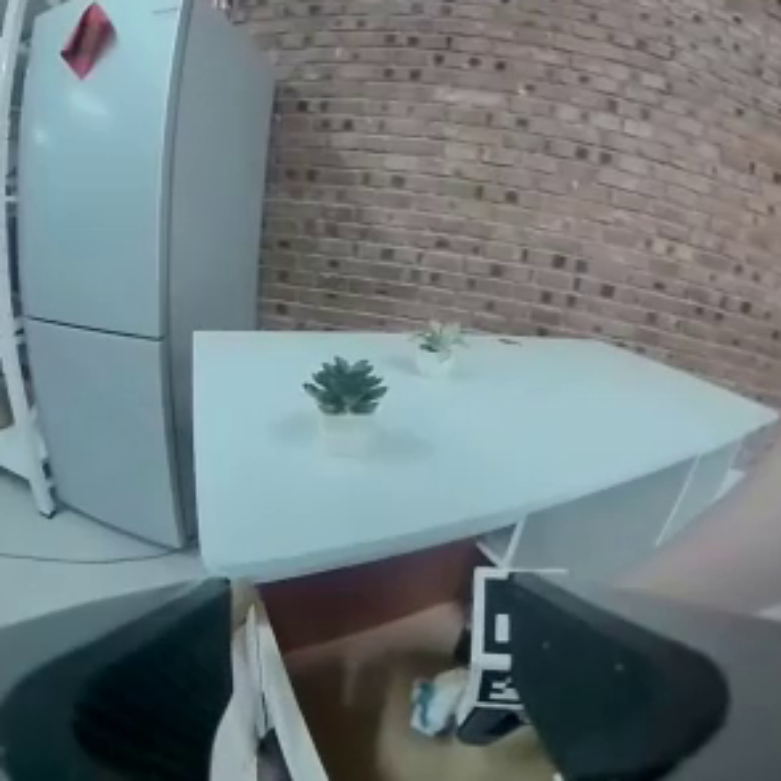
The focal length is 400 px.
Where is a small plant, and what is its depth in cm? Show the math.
Location: (345, 385)
Opposite edges: (324, 364), (372, 412)
Span in pixels = sqrt((372 - 324)^2 + (412 - 364)^2) = 68 px
True span ≈ 6.2 cm
Distance = focal length * true span / span in pixels = 400 * 6.2 / 68 = 36.5 cm
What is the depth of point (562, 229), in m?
1.079
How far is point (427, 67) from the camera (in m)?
1.020
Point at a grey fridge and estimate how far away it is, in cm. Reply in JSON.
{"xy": [141, 247], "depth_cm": 77.9}
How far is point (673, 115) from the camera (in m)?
0.883
